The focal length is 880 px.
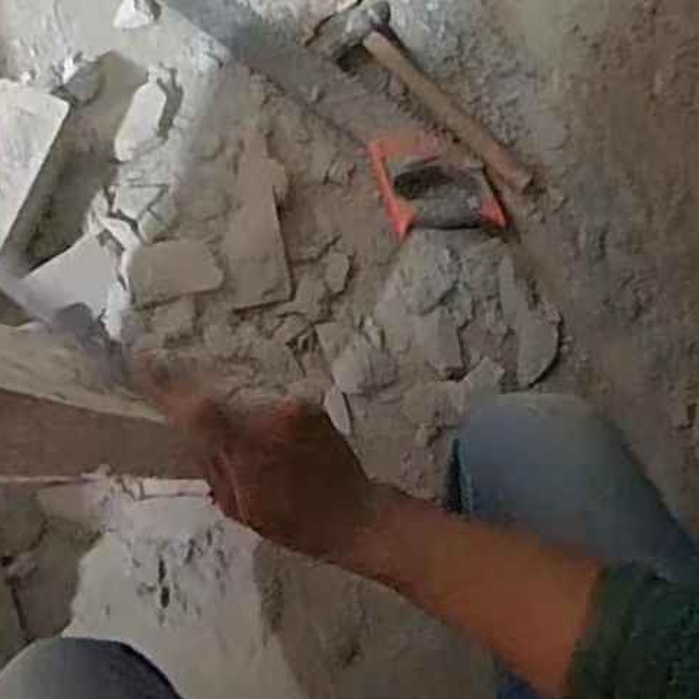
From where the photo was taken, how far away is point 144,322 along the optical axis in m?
0.96

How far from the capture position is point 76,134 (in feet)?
3.33

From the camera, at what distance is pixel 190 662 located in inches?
34.70

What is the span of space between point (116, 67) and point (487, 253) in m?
0.49

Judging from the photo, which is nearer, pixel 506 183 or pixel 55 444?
pixel 55 444

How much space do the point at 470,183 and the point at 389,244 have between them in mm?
113

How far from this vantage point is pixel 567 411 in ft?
3.02

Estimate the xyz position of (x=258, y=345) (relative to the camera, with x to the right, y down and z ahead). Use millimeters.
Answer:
(-97, -4, 952)

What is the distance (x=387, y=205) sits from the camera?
982 mm

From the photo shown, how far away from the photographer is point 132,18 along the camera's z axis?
3.486 feet

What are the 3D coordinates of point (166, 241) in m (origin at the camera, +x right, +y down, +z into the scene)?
(-0.202, -0.119, 0.978)

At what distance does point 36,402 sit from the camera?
1.928ft

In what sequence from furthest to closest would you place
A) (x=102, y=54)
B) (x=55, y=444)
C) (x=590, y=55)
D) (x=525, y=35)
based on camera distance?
(x=102, y=54) > (x=525, y=35) > (x=590, y=55) > (x=55, y=444)

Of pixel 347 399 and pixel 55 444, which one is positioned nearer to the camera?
pixel 55 444

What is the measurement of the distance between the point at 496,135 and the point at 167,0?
1.430 feet

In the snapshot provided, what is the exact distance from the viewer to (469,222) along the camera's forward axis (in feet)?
3.20

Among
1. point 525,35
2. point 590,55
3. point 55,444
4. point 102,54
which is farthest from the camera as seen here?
point 102,54

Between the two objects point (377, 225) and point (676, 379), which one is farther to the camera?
point (377, 225)

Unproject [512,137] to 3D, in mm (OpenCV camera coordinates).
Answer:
(181, -236, 967)

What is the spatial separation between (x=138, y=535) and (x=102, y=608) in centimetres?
7.9

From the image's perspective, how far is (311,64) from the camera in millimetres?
1032

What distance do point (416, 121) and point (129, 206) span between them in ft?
1.10

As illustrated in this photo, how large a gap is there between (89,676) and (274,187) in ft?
1.86
